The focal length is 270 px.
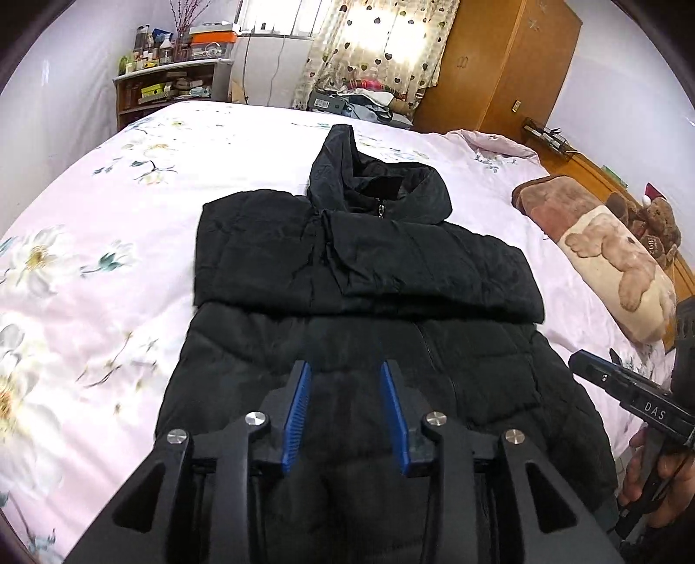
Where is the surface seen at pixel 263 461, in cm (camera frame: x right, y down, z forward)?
(-2.1, 4.4, 6.1)

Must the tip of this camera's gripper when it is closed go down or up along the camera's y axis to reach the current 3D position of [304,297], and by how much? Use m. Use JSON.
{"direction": "up", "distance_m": 0.035}

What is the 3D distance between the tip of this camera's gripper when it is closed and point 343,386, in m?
0.081

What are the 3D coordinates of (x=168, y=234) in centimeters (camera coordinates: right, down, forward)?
(-22.4, -8.3, 28.8)

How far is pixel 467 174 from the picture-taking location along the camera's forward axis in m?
0.817

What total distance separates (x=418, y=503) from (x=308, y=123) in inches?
39.42

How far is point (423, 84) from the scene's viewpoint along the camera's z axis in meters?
1.419

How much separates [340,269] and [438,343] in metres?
0.128

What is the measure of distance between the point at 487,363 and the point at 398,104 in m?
1.793

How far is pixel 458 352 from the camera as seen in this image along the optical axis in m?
0.262

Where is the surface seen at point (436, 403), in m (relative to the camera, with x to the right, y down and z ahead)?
(0.082, 0.091, 0.210)

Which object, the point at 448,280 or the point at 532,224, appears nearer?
the point at 448,280

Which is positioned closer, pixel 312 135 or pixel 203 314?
pixel 203 314

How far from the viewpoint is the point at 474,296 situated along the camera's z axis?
11.52 inches

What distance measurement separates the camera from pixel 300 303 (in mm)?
241

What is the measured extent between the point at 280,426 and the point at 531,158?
155.3 cm

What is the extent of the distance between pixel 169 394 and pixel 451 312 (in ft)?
0.947

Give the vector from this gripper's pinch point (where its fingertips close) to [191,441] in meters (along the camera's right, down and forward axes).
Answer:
(-0.045, 0.008, -0.067)

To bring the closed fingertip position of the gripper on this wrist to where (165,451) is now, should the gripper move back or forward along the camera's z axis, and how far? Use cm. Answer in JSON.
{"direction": "back", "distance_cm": 7.6}

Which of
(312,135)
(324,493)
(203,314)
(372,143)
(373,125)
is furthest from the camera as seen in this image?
(373,125)

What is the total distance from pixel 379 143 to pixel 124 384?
36.71 inches

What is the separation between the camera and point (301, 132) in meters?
0.686

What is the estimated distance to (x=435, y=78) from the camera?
4.419 feet

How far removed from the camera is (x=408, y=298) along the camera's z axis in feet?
0.889

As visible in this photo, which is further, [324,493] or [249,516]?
[324,493]

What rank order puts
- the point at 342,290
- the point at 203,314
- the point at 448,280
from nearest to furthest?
the point at 203,314 → the point at 342,290 → the point at 448,280

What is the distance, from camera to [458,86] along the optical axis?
3.887 ft
